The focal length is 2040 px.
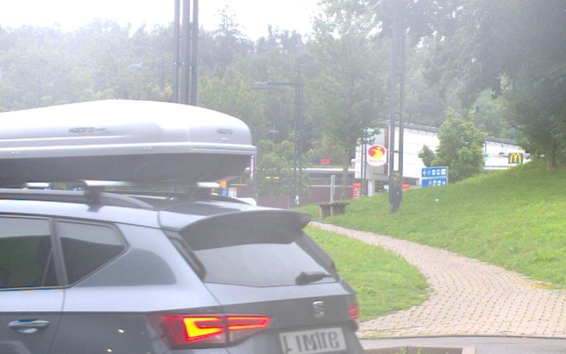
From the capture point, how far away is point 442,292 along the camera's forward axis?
25.6 m

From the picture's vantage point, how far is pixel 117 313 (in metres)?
9.24

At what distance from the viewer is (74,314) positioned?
9.30 metres

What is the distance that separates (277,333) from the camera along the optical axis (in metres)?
9.03

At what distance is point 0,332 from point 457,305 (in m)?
15.4

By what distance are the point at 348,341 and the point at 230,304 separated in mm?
632

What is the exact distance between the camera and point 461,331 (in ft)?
70.7

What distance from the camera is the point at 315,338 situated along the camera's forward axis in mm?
9134

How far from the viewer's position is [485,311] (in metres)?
23.5

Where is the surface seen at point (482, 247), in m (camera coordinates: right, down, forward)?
(3.43, 1.20, 34.97)

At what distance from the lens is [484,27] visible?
49.3 metres

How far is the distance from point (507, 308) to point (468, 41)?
33.7 metres

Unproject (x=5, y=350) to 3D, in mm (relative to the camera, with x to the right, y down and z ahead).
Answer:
(-1279, 793, 9433)

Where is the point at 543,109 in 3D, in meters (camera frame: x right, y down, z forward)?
(6.86, -1.76, 53.63)

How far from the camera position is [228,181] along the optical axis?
9721 millimetres
